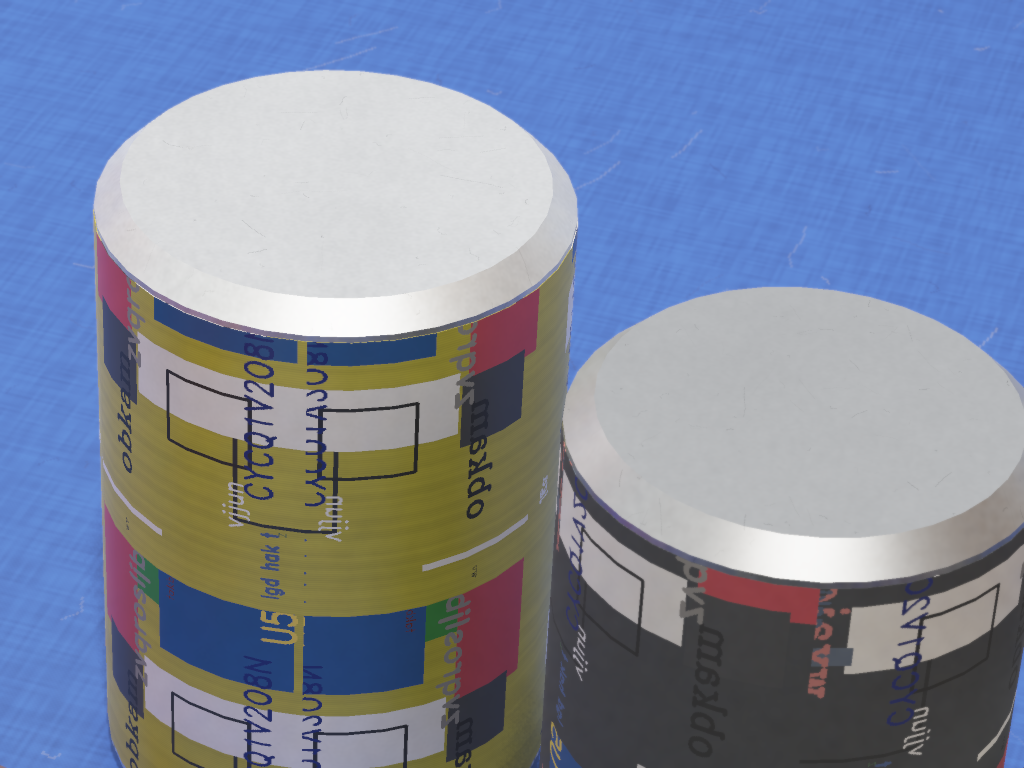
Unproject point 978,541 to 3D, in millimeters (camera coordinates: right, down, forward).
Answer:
(60, 20, 449)

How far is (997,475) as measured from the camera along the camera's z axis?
0.46 m

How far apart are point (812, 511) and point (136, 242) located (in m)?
0.12

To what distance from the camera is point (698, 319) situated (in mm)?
483

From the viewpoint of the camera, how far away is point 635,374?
1.547ft

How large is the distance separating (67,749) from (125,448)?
74 millimetres

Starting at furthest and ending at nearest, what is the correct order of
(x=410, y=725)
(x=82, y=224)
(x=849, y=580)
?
(x=82, y=224) → (x=410, y=725) → (x=849, y=580)

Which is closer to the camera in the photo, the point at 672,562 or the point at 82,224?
the point at 672,562

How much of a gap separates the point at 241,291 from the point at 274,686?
7.0cm

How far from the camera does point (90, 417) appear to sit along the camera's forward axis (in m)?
0.67

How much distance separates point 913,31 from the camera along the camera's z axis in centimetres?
80.4

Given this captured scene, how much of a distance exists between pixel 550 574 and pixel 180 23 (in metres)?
0.27

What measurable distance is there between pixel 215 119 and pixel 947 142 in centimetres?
26.1

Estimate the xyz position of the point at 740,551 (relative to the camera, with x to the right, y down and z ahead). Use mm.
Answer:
(29, 21, 444)

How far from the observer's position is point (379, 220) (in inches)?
20.58

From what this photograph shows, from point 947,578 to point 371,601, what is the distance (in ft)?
0.38

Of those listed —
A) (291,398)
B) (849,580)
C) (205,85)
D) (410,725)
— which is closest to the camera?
(849,580)

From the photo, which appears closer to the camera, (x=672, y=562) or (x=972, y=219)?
(x=672, y=562)

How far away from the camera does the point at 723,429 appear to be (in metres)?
0.46

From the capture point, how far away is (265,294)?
1.659 feet

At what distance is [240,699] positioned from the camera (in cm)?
54.6

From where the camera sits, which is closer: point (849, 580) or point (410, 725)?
point (849, 580)

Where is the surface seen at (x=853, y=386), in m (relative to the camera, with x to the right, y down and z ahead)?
(0.046, 0.000, 0.471)
